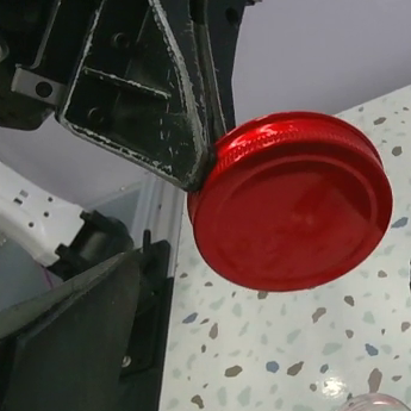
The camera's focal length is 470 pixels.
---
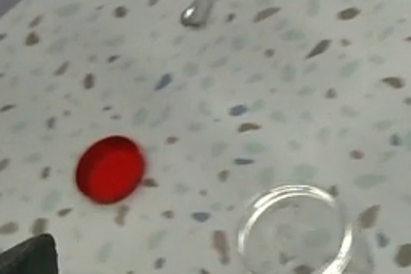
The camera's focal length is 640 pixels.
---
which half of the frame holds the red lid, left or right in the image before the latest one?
right
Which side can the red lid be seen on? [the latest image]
left
